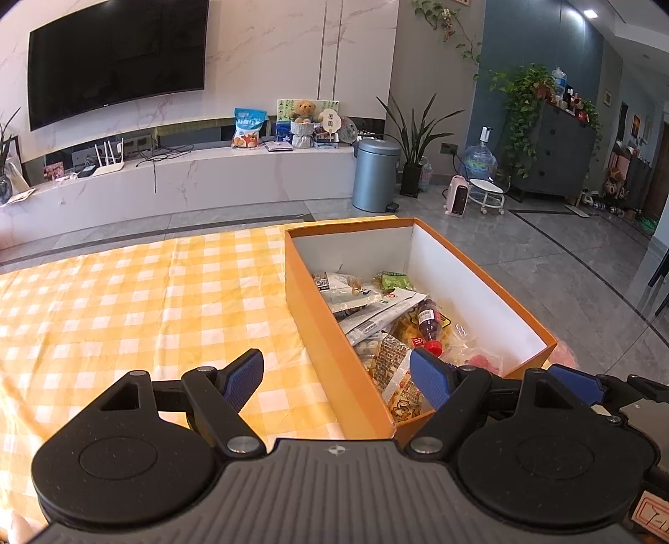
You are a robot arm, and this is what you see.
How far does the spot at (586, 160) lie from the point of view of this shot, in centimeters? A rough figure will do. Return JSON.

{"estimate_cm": 213}

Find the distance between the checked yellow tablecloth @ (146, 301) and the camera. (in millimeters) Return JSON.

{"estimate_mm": 395}

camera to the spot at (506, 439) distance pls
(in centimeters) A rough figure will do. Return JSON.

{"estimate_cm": 6}

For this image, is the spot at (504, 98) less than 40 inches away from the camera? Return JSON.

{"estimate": false}

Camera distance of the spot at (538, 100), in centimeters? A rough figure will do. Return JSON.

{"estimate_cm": 171}

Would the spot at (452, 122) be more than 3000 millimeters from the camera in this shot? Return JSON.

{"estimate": false}

